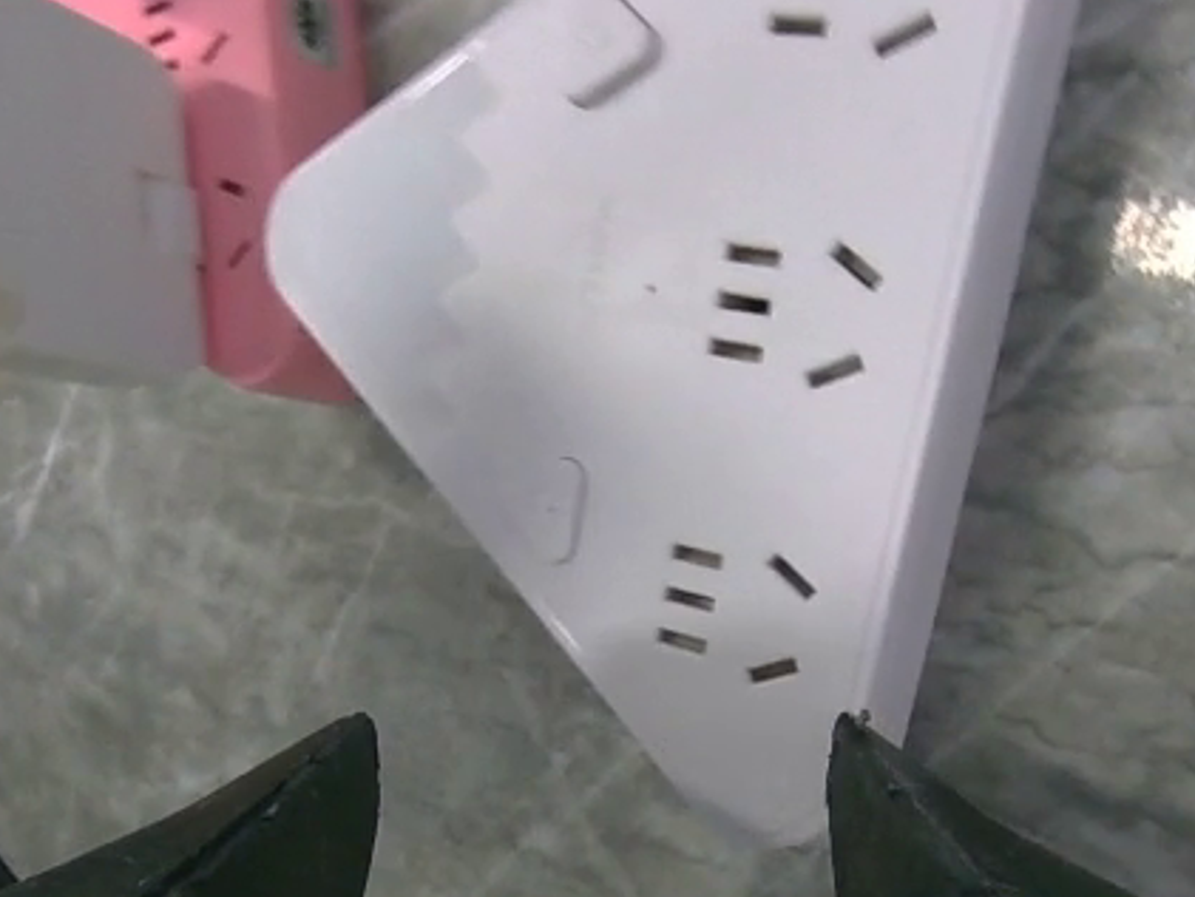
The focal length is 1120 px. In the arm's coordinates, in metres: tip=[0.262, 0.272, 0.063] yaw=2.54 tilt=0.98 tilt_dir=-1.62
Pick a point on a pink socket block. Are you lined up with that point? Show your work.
Pink socket block: pixel (254, 18)
Going straight down, the gripper lands at: (689, 725)
Offset right in the image ≈ -0.104 m
Offset up in the image ≈ 0.129 m
Image right, in the arm's axes = (cos(yaw), sin(yaw)) = (cos(2.54), sin(2.54)) = (-0.824, 0.566)
Image up, in the arm's axes = (-sin(yaw), cos(yaw)) = (-0.566, -0.824)
Move = offset right · image right + offset up · image up = -0.104 · (-0.824, 0.566) + 0.129 · (-0.566, -0.824) = (0.013, -0.165) m
New position = tip + move = (0.262, 0.272) + (0.013, -0.165) = (0.275, 0.107) m
Length of the move = √(0.013² + (-0.165)²) = 0.166 m
Lined up (within 0.02 m)? 0.166 ≥ 0.02, so no
